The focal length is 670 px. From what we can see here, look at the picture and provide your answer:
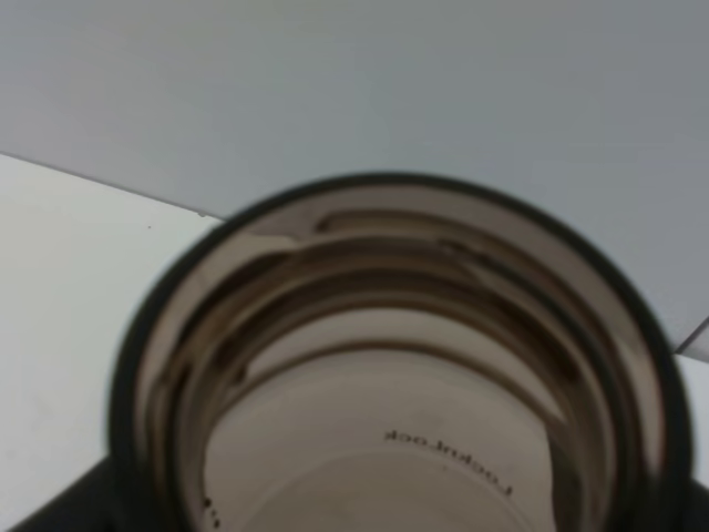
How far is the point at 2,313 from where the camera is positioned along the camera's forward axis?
348mm

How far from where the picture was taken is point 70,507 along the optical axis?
85 millimetres

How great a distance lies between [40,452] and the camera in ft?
1.019

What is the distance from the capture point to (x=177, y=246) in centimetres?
39.3

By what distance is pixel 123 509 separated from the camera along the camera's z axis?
0.301 ft

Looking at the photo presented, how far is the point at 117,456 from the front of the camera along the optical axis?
0.096m

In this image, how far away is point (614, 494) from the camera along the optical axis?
0.101 meters

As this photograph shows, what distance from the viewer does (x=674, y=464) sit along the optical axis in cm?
9.2

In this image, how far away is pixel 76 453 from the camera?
0.314 metres
